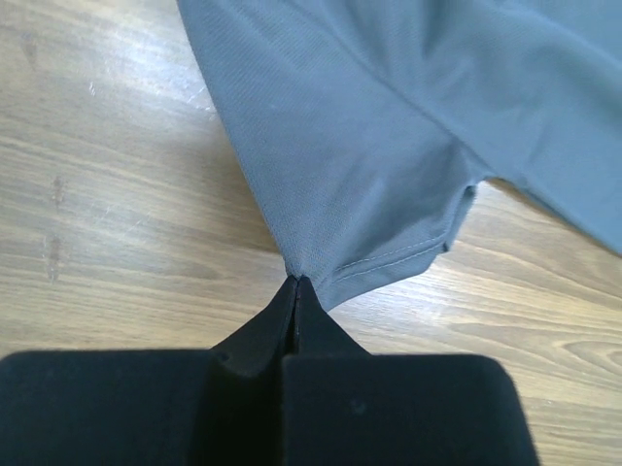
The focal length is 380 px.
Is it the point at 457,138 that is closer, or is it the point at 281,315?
the point at 281,315

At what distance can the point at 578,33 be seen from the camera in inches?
8.06

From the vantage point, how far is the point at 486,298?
244 mm

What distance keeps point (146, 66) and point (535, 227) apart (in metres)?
0.24

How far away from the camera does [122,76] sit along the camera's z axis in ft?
0.56

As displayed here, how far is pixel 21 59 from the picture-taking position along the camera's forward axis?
6.30 inches

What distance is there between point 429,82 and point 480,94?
3.1cm

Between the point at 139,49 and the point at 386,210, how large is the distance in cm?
14.1

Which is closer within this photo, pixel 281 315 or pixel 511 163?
pixel 281 315

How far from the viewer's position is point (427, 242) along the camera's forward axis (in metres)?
0.22

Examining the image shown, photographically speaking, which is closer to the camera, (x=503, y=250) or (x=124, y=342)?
(x=124, y=342)

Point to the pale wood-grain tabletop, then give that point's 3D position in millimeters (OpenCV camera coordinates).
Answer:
[118, 194], at (-94, -21, 182)

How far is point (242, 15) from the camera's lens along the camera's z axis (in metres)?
0.17

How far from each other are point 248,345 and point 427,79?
6.77 inches

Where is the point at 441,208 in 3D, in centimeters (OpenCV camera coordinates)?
(7.0, -1.6, 20.8)

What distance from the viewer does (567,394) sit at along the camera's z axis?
0.28 m

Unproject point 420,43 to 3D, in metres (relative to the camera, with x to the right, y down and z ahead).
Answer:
(0.054, -0.098, 0.190)

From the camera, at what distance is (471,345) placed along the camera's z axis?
25.2 cm
